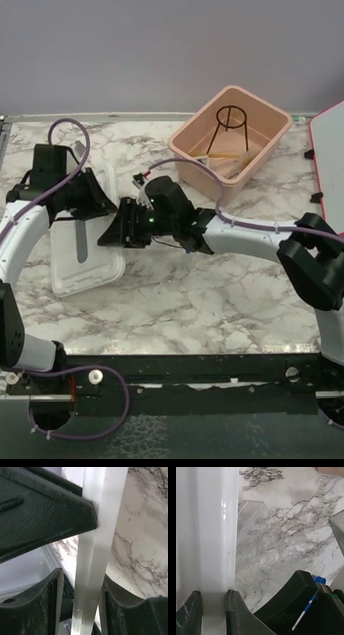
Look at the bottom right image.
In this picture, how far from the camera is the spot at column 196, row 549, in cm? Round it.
The spot at column 196, row 549 appears at a camera distance of 14 cm.
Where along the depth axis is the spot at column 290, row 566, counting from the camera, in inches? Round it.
The distance between the lens and the spot at column 290, row 566 is 16 in.
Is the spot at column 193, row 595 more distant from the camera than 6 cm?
Yes.
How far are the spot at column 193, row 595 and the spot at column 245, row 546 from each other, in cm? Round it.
Going straight from the spot at column 193, row 595 to the spot at column 245, row 546 covers 21 cm.
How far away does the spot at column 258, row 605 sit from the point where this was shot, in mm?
Relative to the camera, the spot at column 258, row 605 sits at a depth of 381 mm.
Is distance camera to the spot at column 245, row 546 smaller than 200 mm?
No.
